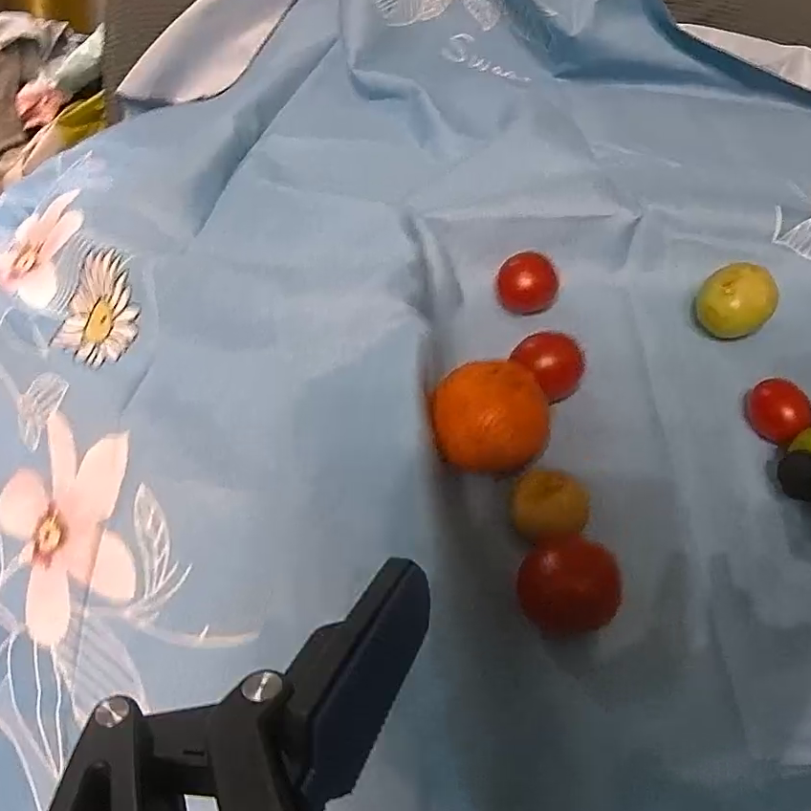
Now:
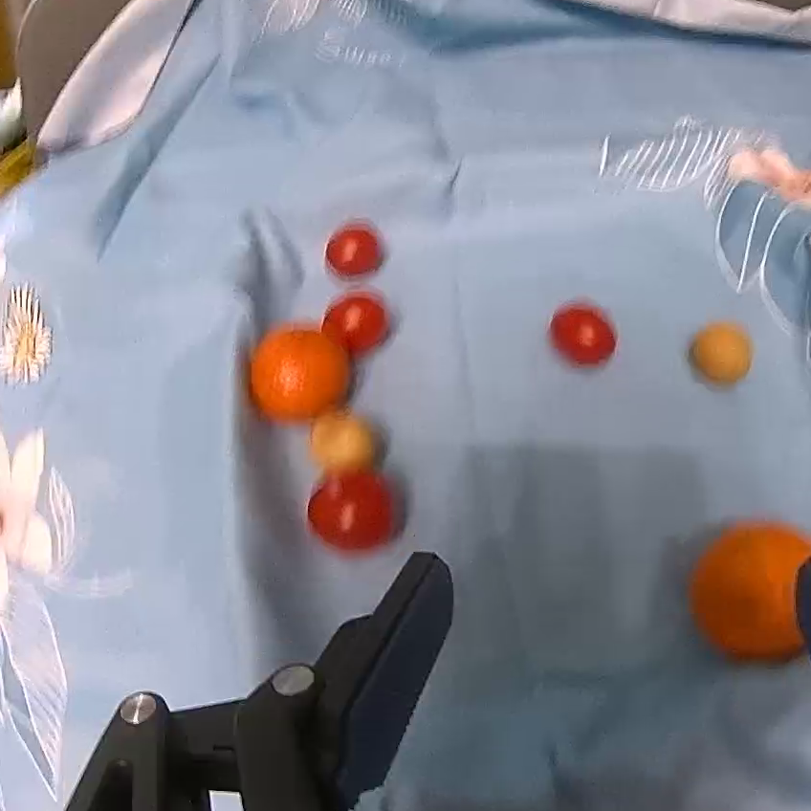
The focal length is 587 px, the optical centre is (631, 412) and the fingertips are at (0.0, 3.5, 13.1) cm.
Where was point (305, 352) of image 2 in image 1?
[511, 394]
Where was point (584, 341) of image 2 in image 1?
[786, 417]
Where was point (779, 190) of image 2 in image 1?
out of view
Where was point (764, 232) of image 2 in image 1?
out of view
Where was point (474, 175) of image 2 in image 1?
[654, 222]
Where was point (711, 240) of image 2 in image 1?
out of view
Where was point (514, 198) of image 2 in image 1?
[691, 252]
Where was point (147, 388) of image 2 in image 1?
[272, 402]
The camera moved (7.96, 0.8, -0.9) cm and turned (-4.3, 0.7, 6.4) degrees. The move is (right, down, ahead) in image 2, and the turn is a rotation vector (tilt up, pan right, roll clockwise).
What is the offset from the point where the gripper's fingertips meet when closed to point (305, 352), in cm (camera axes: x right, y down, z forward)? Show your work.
In image 1: (511, 394)
Lens distortion: too large to triangulate
Depth by eye: about 19.5 cm
Right of the camera: about -12.2 cm
Down from the camera: about -2.2 cm
From the fingertips = (right, down, depth) - fingertips = (-12.2, -2.2, 19.5) - (0.0, 3.5, 13.1) = (-12.2, -5.7, 6.4) cm
Between the fingers? no
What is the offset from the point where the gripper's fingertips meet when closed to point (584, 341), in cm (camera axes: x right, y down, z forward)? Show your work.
In image 1: (786, 417)
Lens distortion: small
With the camera's turn undone = (786, 417) rotated by (4.3, -0.7, -6.4) degrees = (776, 356)
Disparity in x = 776 - 584 = 192 px
Pixels from centre = 776 - 631 = 145 px
Depth = (focal length * move right - pixels from centre * move ahead) / disparity = (587 * 7.96 - 145 * (-0.9)) / 192 = (4672.52 - (-130.5)) / 192 = 4803.02 / 192 = 25.0 cm
Right of the camera = (x - centre x) * depth / focal length = (584 - 631) * 25.0 / 587 = -2.0 cm
Down from the camera = (y - centre y) * depth / focal length = (341 - 412) * 25.0 / 587 = -3.0 cm
From the fingertips = (right, down, depth) - fingertips = (-2.0, -3.0, 25.0) - (0.0, 3.5, 13.1) = (-2.0, -6.5, 11.9) cm
Between the fingers? no
